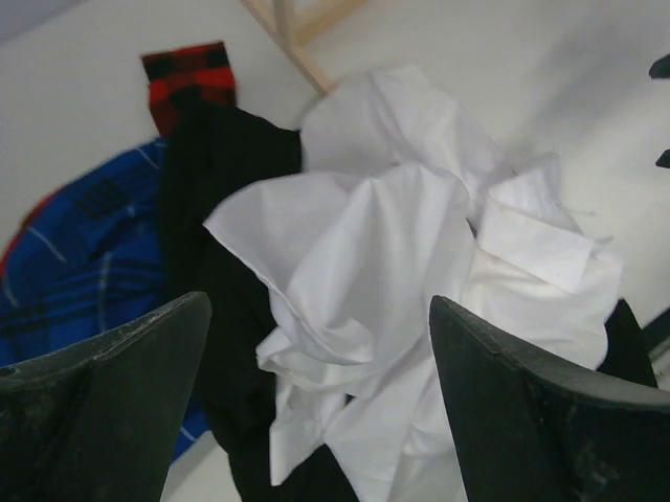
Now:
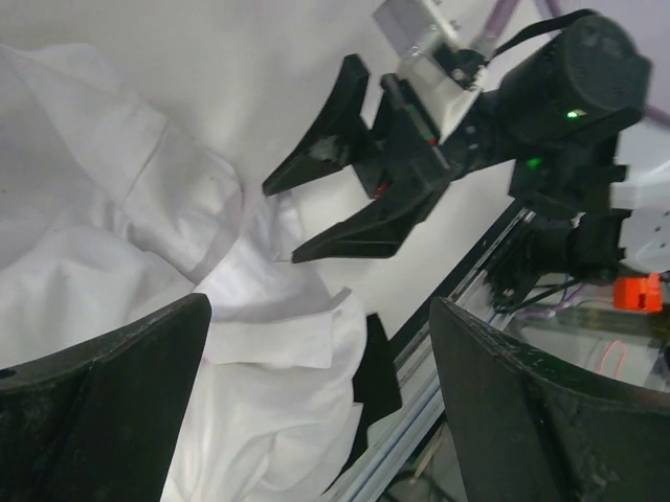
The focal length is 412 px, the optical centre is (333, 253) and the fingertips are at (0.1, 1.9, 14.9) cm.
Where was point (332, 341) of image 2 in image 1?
[584, 273]
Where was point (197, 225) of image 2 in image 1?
[478, 177]
